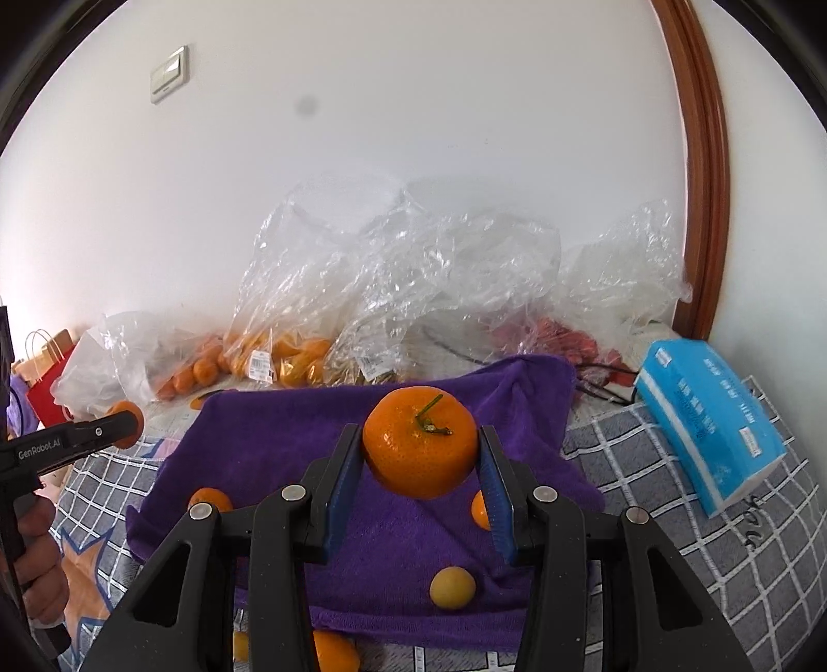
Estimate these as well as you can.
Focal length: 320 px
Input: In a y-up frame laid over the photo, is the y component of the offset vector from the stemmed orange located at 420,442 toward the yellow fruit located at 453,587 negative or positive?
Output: negative
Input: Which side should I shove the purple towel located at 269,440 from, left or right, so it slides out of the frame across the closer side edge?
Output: right
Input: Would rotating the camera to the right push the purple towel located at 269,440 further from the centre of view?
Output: yes
